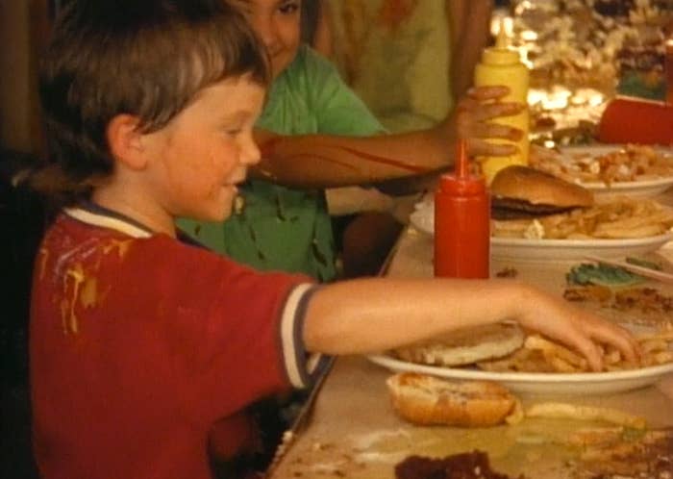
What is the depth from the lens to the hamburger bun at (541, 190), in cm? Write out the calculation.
Opposite edges: (490, 193), (591, 191)
Real span across the view ≈ 11.1 cm
Apparent span = √((591 − 490)² + (193 − 191)²) = 101 px
Focal length ≈ 2790 px
Depth = focal length × real span ÷ apparent span = 2790 × 11.1 ÷ 101 = 306.6 cm
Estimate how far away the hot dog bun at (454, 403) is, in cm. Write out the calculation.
Opposite edges: (389, 395), (521, 410)
Real span across the view ≈ 11.8 cm
Apparent span = √((521 − 389)² + (410 − 395)²) = 133 px
Depth = focal length × real span ÷ apparent span = 2790 × 11.8 ÷ 133 = 247.5 cm
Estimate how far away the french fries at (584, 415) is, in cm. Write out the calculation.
Opposite edges: (524, 409), (644, 420)
Real span across the view ≈ 10.8 cm
Apparent span = √((644 − 524)² + (420 − 409)²) = 121 px
Depth = focal length × real span ÷ apparent span = 2790 × 10.8 ÷ 121 = 249.0 cm
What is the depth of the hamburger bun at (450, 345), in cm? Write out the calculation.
Opposite edges: (393, 356), (523, 331)
Real span across the view ≈ 12.1 cm
Apparent span = √((523 − 393)² + (356 − 331)²) = 132 px
Depth = focal length × real span ÷ apparent span = 2790 × 12.1 ÷ 132 = 255.8 cm
